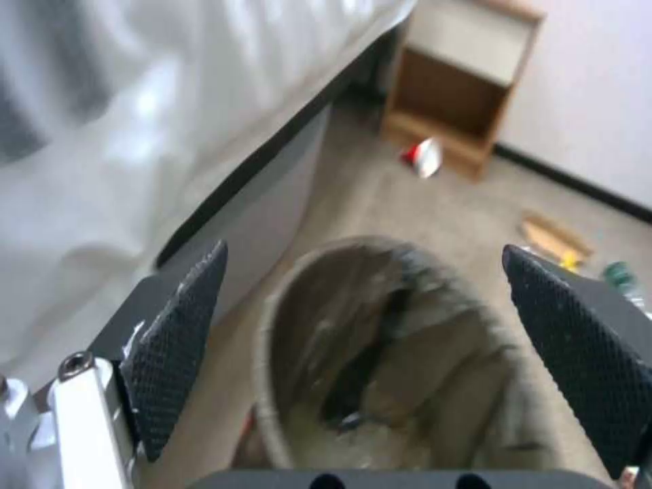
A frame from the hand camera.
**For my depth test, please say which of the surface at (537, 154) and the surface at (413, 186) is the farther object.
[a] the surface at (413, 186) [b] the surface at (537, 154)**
[b] the surface at (537, 154)

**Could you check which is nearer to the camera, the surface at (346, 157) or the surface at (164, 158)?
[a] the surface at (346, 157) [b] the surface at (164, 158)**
[b] the surface at (164, 158)

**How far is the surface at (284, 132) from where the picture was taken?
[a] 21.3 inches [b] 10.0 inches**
[a] 21.3 inches

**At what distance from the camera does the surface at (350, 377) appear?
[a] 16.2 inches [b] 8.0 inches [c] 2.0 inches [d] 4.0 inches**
[a] 16.2 inches

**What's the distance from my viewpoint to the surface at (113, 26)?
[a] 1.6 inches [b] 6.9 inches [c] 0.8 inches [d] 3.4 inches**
[b] 6.9 inches

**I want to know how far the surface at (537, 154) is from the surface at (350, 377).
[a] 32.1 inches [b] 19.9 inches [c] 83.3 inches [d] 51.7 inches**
[d] 51.7 inches

